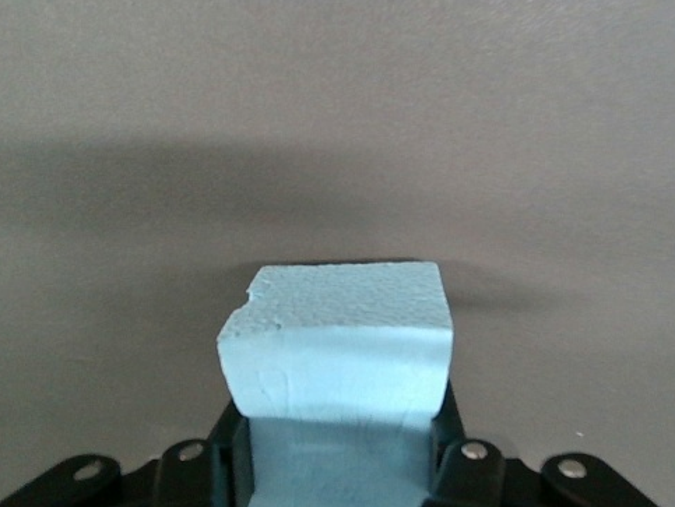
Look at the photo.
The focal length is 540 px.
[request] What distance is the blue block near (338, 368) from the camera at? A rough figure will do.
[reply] 13 cm
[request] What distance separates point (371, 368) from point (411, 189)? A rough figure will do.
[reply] 8 cm
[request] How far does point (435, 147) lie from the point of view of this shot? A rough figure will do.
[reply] 18 cm
